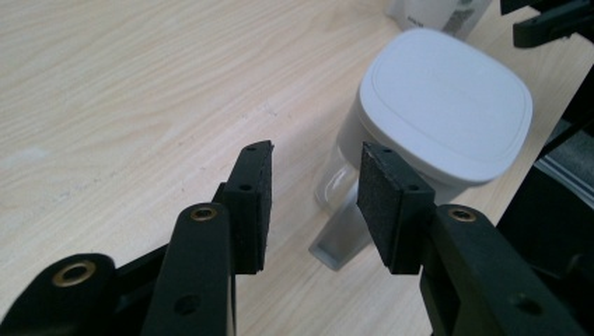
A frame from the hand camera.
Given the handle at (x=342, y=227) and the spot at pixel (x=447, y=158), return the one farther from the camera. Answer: The handle at (x=342, y=227).
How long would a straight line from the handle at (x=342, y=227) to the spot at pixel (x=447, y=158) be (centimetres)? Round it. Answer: 6 centimetres.
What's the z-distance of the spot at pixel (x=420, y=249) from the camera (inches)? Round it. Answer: 3 inches.
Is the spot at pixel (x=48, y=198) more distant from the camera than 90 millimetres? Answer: Yes.
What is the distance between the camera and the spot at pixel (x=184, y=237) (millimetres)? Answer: 67 millimetres.
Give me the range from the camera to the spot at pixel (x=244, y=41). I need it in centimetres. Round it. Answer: 30 centimetres.
